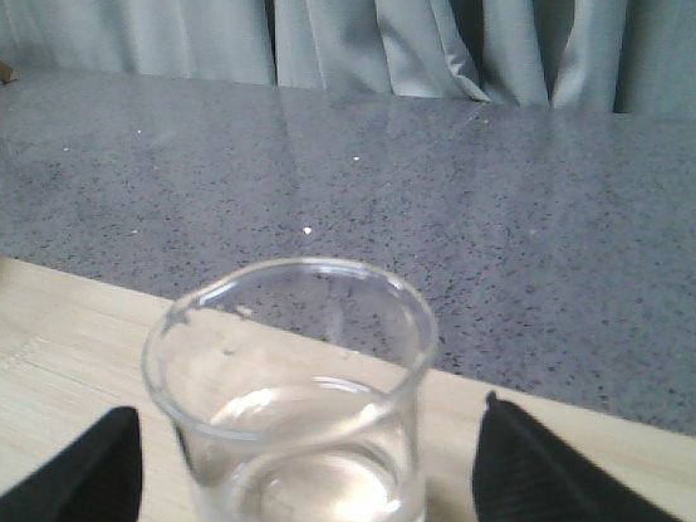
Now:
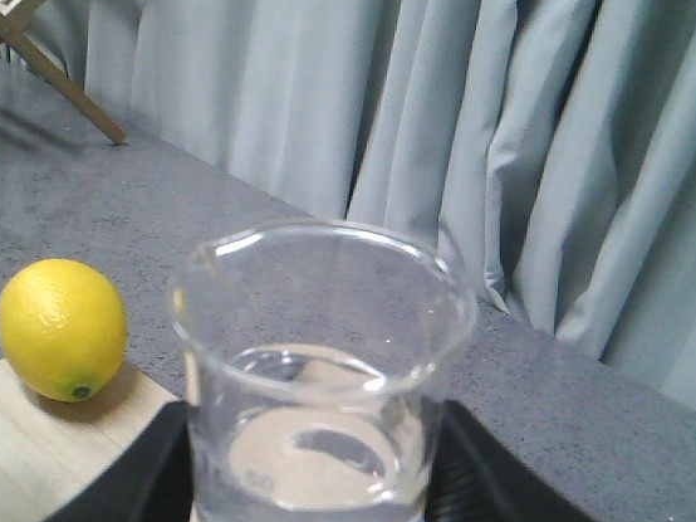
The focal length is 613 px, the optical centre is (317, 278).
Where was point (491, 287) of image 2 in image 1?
[460, 74]
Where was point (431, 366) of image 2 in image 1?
moved
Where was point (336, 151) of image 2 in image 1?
out of view
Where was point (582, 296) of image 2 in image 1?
[570, 38]
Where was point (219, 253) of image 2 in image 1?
moved
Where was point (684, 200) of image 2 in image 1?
out of view
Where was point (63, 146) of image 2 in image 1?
out of view
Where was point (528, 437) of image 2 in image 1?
[541, 201]
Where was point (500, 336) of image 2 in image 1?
[484, 122]
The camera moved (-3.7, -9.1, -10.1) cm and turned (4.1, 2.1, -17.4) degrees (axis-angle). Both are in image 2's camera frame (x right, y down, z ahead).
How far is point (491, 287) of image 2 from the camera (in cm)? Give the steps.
Match in image 1: (460, 74)
Lens distortion: small
Corrected for the turn = (460, 74) rotated by (-4.1, -2.1, 17.4) degrees = (481, 170)
Parallax in y = 170 − 287 = -117 px
Pixels from centre = 170 − 278 = -108 px
Depth = (focal length × move down − pixels from centre × move ahead) / parallax = (613 × (-9.1) − (-108) × (-10.1)) / (-117) = (-5578.3 − 1090.8) / (-117) = -6669.1 / (-117) = 57.0 cm
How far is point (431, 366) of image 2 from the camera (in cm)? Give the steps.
Match in image 1: it moved, so can't triangulate
Depth by eye ≈ 10.9 cm
